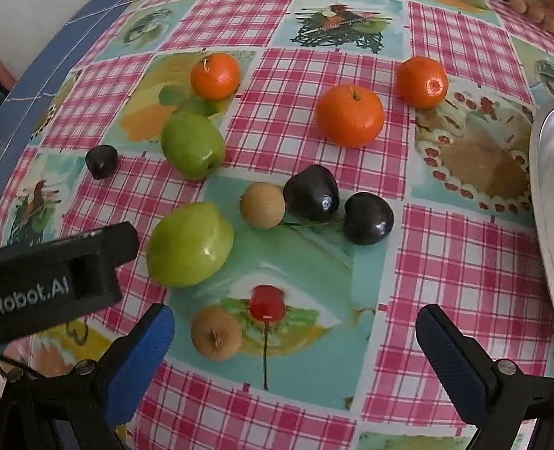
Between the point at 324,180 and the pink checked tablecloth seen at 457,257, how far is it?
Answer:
Close to 0.087 m.
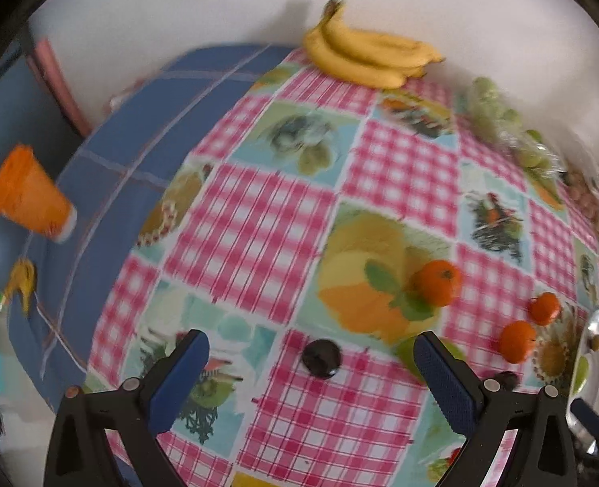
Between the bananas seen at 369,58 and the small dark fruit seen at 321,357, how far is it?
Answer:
Close to 0.364 m.
